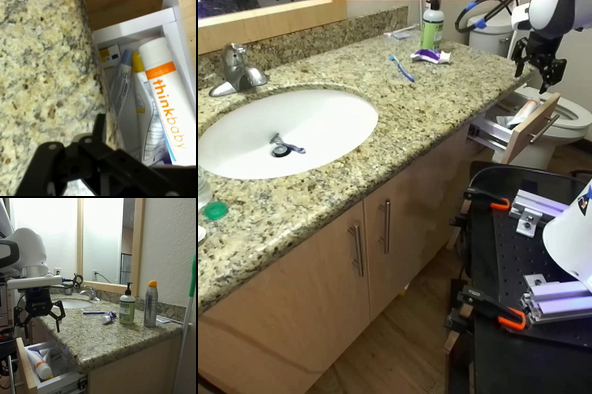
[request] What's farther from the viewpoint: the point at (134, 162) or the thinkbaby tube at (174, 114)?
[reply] The thinkbaby tube at (174, 114)
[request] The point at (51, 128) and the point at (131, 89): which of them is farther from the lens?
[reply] The point at (131, 89)
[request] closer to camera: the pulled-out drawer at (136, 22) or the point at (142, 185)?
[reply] The point at (142, 185)
